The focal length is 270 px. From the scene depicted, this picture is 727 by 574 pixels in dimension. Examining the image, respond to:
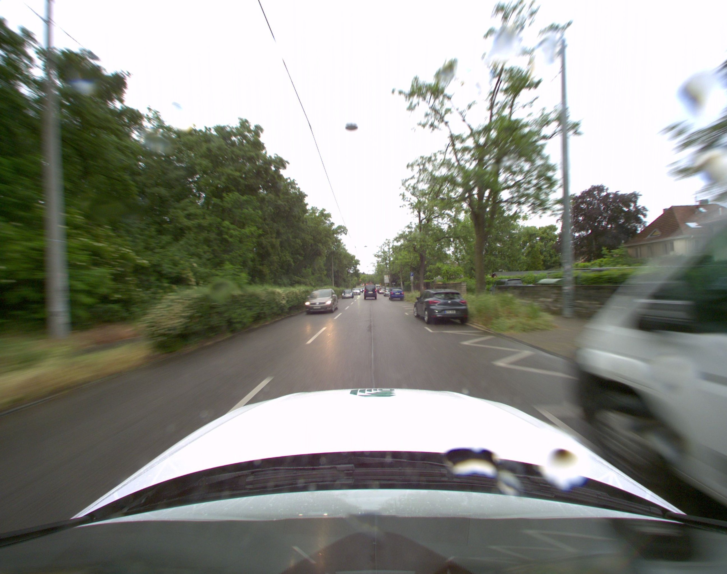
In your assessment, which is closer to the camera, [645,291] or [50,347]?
[645,291]

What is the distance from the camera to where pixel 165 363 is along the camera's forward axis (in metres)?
6.79

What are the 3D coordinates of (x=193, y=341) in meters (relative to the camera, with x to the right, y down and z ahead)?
(-5.13, 1.63, 7.96)

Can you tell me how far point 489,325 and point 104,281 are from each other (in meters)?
14.8

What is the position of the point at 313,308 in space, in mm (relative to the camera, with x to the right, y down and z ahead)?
(-3489, 1435, 17334)

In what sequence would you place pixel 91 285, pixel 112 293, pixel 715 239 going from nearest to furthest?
pixel 715 239, pixel 91 285, pixel 112 293

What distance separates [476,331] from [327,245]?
144 feet

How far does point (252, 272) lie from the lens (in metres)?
30.9

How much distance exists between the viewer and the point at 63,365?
472 cm

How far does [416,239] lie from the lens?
2338 cm

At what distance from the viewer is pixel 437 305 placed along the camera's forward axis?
11.0m

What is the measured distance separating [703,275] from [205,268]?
22719mm

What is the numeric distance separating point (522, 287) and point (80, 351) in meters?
17.1

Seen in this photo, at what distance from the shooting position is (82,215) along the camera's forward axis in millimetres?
11844

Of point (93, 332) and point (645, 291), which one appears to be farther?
point (93, 332)

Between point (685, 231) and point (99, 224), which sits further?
point (99, 224)

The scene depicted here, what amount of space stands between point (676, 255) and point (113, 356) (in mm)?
8617

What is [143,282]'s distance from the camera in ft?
54.1

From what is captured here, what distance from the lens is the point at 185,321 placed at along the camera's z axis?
7193 mm

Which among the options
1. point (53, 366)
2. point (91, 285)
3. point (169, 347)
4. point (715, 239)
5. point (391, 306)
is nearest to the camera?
point (715, 239)

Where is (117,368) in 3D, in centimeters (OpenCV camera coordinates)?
(-514, 169, 558)

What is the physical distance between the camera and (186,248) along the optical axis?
17331 mm

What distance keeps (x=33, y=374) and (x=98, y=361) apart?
3.20 feet
